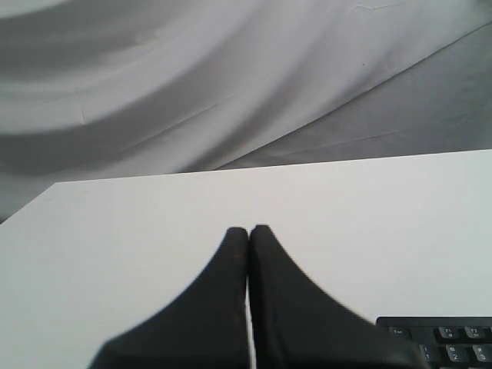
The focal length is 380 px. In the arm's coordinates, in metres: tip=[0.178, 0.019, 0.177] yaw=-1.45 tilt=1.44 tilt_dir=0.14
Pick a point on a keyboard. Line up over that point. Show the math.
Keyboard: pixel (450, 342)
Going straight down, the gripper lands: below the image
Gap right in the image ≈ 0.130 m
Gap up in the image ≈ 0.097 m
Image right, in the arm's axes = (cos(yaw), sin(yaw)) = (cos(-1.45), sin(-1.45)) = (0.121, -0.993)
Image up, in the arm's axes = (-sin(yaw), cos(yaw)) = (0.993, 0.121)
Move = gap right · image right + gap up · image up = 0.130 · (0.121, -0.993) + 0.097 · (0.993, 0.121) = (0.112, -0.117) m
Target = tip + move = (0.178, 0.019) + (0.112, -0.117) = (0.290, -0.098) m
Length of the move = √(0.112² + (-0.117)²) = 0.162 m
Already lined up (within 0.02 m)? 0.162 ≥ 0.02, so no
